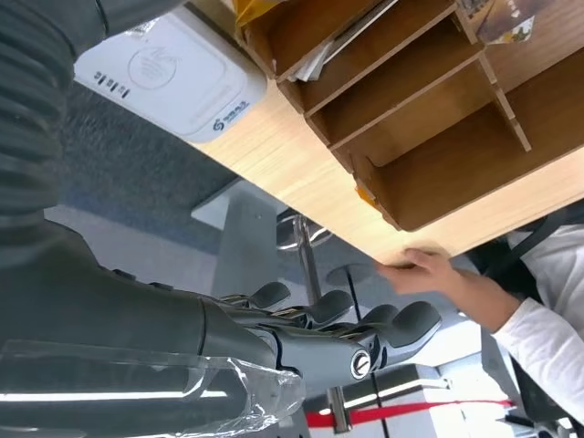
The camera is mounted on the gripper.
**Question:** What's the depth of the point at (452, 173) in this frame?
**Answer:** around 0.247 metres

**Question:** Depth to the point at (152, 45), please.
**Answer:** around 0.238 metres

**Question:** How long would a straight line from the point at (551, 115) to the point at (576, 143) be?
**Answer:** around 0.024 metres

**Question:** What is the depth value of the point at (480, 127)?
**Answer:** around 0.243 metres

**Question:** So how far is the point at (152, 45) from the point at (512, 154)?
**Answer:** around 0.222 metres

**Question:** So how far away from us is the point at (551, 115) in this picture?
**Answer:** around 0.216 metres

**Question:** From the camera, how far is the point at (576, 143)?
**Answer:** around 0.202 metres

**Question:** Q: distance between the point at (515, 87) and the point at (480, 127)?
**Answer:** around 0.031 metres

